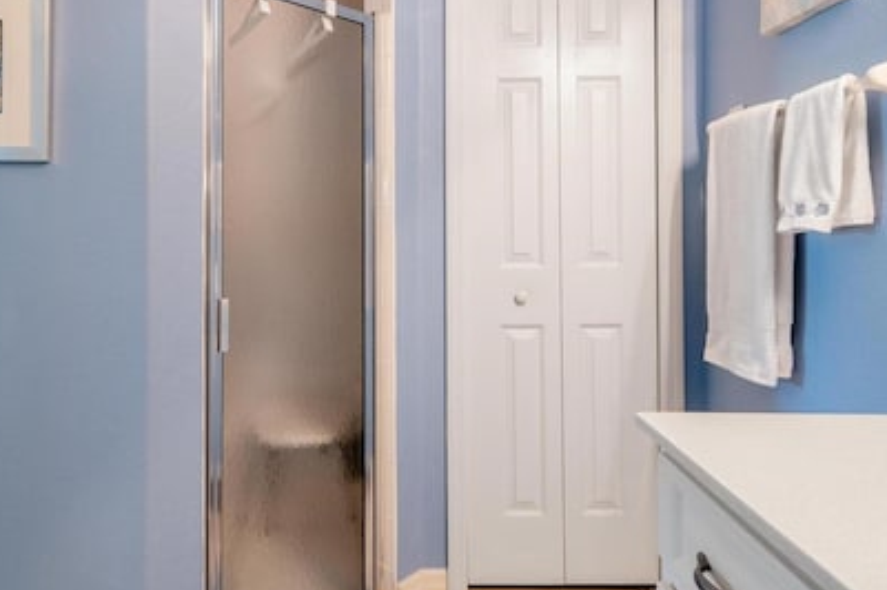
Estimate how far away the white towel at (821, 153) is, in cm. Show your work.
Endpoints: (829, 80), (828, 233)
Real size: about 28.5 cm
Size in pixels = sqrt((829 - 828)^2 + (233 - 80)^2) = 153 px
Focal length: about 700 px
Depth = focal length * real size / size in pixels = 700 * 28.5 / 153 = 130.4 cm
